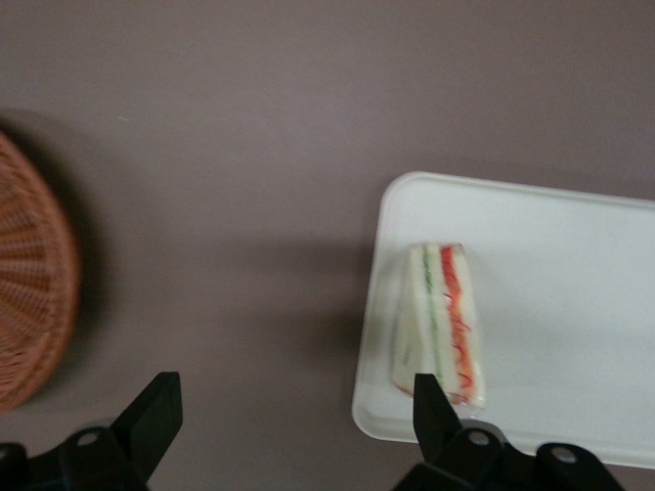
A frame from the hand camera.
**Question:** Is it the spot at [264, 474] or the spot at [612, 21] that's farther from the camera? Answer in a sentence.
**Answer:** Comparing the spot at [264, 474] with the spot at [612, 21], the object at greater depth is the spot at [264, 474].

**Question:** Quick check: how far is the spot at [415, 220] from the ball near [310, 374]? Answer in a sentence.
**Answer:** No ball in view, so I can't say.

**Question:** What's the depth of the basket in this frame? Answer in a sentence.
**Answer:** The distance between the camera and the basket comes out to 14.4 inches.

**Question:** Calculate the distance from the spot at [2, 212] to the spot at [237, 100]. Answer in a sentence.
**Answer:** The distance of the spot at [2, 212] from the spot at [237, 100] is about 9.2 inches.

